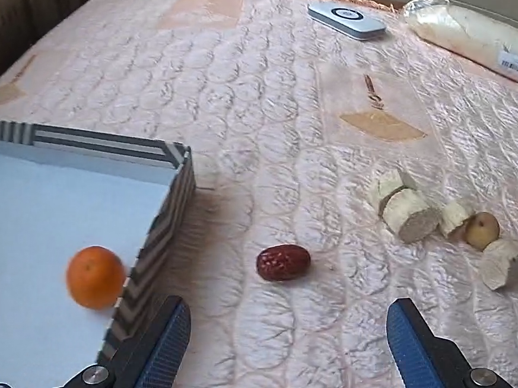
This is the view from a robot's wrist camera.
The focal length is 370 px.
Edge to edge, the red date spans 0.019 m.
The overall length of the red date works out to 0.029 m.
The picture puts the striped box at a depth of 0.181 m.
